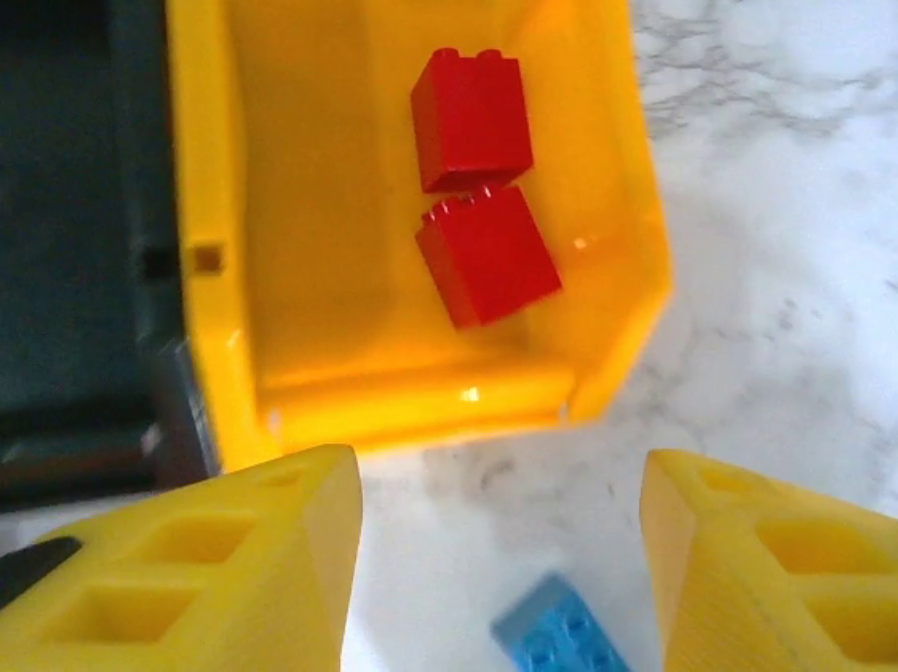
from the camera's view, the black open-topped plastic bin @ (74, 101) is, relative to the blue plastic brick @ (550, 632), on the left.
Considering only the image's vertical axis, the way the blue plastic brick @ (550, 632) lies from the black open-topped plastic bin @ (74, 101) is down.
